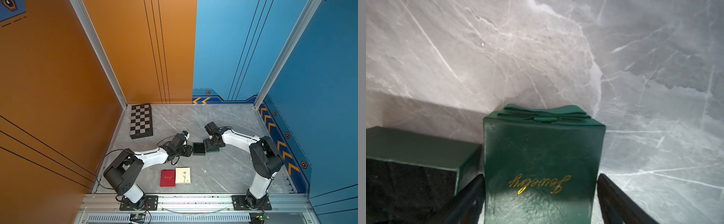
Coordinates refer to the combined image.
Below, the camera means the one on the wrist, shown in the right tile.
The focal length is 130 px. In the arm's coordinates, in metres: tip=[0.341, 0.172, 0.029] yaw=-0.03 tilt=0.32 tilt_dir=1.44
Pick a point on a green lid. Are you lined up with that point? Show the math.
Green lid: at (542, 155)
Where the gripper would land: (542, 180)
Gap right in the image ≈ 0.000 m
Gap up in the image ≈ 0.021 m
Image right, in the arm's axes = (cos(yaw), sin(yaw)) = (cos(-0.03), sin(-0.03)) = (1.000, -0.030)
Image up, in the arm's axes = (-sin(yaw), cos(yaw)) = (0.030, 1.000)
Move = gap right · image right + gap up · image up = 0.000 · (1.000, -0.030) + 0.021 · (0.030, 1.000) = (0.001, 0.021) m
Goal = tip + move = (0.341, 0.172) + (0.001, 0.021) = (0.342, 0.193) m
Distance to move = √(0.001² + 0.021²) = 0.021 m
Lined up (within 0.02 m)? 0.021 ≥ 0.02, so no
